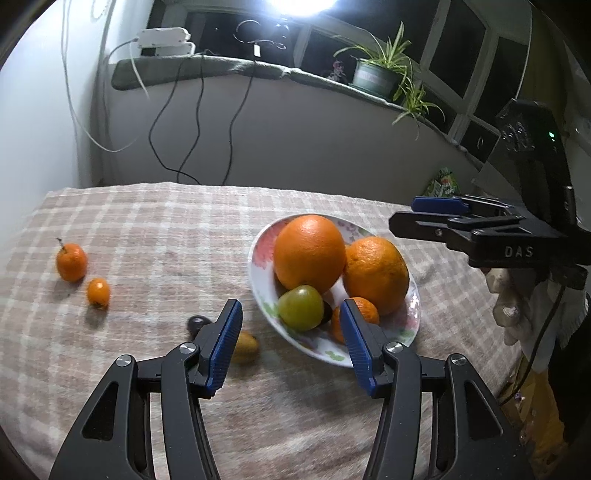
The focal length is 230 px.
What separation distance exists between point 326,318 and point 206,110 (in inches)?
19.61

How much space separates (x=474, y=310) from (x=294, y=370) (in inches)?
12.04

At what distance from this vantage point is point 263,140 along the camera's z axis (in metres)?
0.540

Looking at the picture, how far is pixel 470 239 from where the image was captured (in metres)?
0.092

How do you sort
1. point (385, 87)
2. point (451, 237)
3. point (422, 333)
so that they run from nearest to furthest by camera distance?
point (451, 237) < point (422, 333) < point (385, 87)

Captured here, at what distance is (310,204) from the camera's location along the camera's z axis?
34.1cm

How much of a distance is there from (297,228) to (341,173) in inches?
22.15

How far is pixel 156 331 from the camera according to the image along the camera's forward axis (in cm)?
15.0

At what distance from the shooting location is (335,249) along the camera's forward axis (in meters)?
0.180

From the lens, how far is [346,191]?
74.2 cm

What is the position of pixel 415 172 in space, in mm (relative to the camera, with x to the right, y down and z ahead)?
(486, -286, 765)

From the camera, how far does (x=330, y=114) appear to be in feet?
1.738

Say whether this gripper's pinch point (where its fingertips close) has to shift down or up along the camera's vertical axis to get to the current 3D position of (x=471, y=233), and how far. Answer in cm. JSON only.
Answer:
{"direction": "up", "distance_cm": 4.1}

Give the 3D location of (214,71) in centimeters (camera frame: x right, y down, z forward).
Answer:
(-16.9, -38.2, 37.1)

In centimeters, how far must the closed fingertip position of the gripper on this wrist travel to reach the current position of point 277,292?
6.0

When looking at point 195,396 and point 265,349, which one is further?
point 265,349

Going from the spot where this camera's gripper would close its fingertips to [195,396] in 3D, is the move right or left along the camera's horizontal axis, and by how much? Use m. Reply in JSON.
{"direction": "left", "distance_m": 0.033}

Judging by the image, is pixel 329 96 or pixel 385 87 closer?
pixel 329 96

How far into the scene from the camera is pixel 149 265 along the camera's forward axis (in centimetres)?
18.9

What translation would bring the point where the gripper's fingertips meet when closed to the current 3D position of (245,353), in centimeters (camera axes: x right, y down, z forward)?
(-3.2, 4.1, 1.4)

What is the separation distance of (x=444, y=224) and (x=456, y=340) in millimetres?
194

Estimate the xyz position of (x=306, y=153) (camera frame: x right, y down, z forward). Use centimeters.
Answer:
(4.2, -25.7, 60.2)

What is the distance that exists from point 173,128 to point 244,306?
0.463 m

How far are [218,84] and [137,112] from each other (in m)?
0.202

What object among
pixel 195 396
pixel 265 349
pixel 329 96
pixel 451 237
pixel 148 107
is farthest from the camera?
pixel 329 96

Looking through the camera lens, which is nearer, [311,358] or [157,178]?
[311,358]

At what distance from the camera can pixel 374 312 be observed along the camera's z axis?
0.159 meters
